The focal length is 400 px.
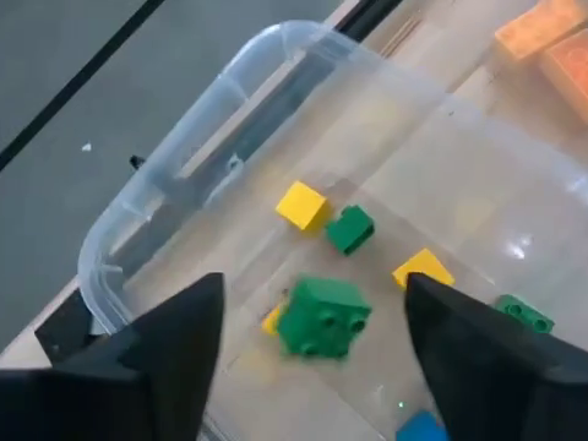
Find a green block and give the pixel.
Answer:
[325, 315]

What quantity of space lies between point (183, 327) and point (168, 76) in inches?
63.35

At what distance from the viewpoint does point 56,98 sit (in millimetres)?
1621

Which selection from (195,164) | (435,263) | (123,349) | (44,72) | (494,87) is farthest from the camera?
(44,72)

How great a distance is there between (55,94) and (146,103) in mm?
464

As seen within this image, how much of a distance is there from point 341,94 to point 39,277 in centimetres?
148.3

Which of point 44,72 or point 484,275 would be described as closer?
point 484,275

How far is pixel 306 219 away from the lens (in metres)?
0.304

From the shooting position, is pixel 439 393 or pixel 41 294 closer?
pixel 439 393

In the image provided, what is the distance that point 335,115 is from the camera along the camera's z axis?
35.0cm

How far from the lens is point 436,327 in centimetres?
8.7

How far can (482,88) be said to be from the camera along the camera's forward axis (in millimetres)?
325

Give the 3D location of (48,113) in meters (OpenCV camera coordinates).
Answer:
(-1.025, -0.447, 1.614)

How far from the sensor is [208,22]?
152.2 cm

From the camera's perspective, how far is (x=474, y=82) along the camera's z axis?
12.89 inches

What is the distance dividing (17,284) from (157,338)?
1.716 meters

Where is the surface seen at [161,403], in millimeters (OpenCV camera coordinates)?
(-21, 29, 61)

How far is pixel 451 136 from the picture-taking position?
32.2 centimetres
